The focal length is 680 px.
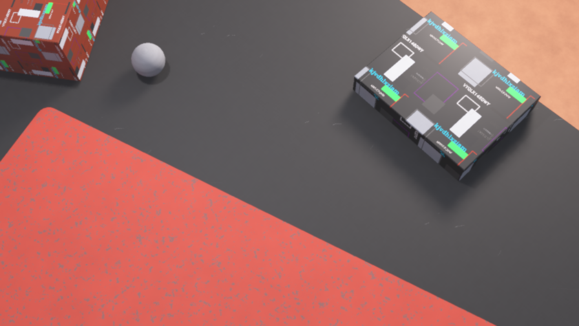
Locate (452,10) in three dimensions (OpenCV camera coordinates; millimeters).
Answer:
(457, -428, 1904)

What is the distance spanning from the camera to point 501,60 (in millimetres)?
1831

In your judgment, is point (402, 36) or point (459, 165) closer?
point (459, 165)

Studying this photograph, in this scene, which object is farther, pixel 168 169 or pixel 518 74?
pixel 518 74

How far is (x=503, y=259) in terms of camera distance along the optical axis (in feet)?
2.359

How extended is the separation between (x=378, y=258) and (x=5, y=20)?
19.47 inches

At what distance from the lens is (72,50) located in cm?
79.0

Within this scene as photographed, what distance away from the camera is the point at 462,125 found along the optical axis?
0.752 meters

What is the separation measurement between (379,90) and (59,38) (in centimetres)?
36.4

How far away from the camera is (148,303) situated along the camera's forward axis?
708 millimetres

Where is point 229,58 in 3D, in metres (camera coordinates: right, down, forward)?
(-0.074, -0.128, 0.834)

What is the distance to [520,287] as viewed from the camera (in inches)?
27.79

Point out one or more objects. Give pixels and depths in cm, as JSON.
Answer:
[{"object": "box", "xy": [445, 94], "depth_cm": 76.9}, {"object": "ball", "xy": [148, 59], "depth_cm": 79.3}]

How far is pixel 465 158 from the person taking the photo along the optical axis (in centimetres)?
73.5

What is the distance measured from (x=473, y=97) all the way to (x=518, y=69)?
1140mm

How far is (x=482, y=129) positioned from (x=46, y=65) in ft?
1.675

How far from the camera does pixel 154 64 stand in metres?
0.797
